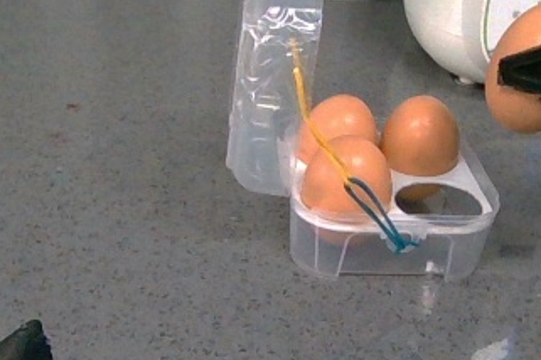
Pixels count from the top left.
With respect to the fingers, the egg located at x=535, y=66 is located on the right.
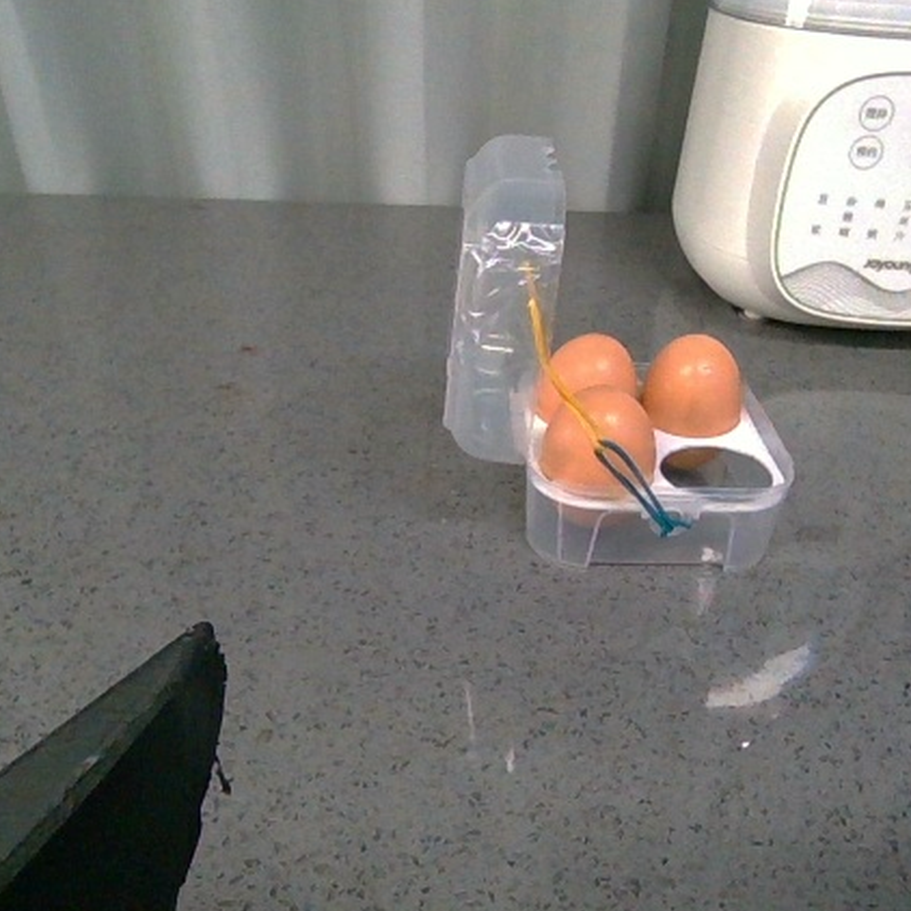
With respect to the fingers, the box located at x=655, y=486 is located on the right.
